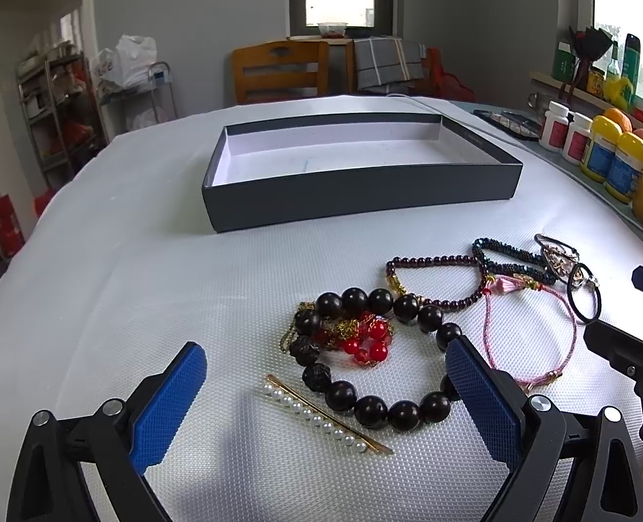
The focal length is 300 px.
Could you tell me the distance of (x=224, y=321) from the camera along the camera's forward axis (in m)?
0.165

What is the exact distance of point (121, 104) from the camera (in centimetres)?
99.2

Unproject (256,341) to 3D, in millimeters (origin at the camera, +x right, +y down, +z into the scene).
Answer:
(-35, 43, 155)

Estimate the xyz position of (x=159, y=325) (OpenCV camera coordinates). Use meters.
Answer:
(-0.099, 0.040, 0.162)

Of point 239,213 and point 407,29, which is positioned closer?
point 239,213

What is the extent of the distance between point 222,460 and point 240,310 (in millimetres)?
88

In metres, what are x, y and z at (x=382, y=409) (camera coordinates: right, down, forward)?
(0.026, 0.063, 0.114)

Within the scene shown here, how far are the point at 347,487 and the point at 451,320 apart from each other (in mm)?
108

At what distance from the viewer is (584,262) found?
0.189m

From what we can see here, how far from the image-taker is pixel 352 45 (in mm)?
991

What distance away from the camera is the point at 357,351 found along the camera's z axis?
138 mm

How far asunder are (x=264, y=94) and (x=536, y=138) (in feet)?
3.575

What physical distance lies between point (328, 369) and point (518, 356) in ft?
0.353

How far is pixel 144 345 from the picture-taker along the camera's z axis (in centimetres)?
15.0

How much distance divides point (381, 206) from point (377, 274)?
0.075m

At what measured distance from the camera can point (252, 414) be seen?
12.4 cm

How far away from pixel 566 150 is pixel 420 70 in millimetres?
897

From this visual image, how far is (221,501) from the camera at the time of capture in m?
0.091

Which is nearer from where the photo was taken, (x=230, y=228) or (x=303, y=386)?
(x=303, y=386)

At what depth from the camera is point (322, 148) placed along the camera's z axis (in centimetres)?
34.7

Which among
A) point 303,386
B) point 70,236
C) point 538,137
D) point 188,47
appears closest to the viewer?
point 303,386

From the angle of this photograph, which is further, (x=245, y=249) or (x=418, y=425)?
(x=245, y=249)

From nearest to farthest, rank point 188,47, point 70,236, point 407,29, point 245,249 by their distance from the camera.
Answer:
1. point 245,249
2. point 70,236
3. point 188,47
4. point 407,29
